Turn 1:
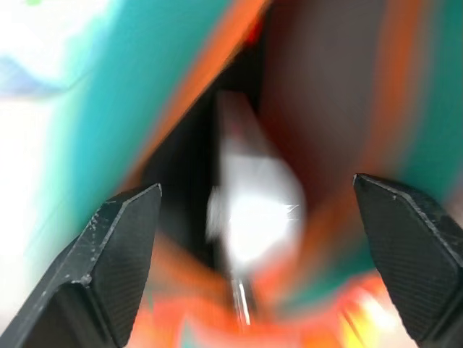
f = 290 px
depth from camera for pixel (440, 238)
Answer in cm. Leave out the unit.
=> 6.3
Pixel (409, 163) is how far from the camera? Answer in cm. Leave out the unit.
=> 9.0
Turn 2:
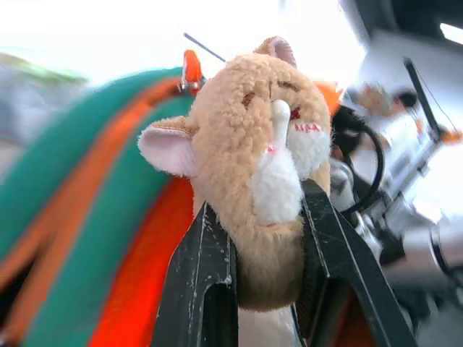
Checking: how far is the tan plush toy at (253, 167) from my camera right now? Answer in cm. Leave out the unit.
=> 7.0
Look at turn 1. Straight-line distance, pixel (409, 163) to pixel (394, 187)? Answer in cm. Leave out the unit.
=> 1.3
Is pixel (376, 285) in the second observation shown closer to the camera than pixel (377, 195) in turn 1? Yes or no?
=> yes
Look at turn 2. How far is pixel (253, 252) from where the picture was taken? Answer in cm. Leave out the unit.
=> 6.5
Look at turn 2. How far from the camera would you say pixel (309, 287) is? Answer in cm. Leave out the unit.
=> 6.2
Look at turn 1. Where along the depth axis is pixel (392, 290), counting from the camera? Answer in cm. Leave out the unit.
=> 8.2
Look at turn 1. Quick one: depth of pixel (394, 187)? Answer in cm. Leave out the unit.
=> 8.3
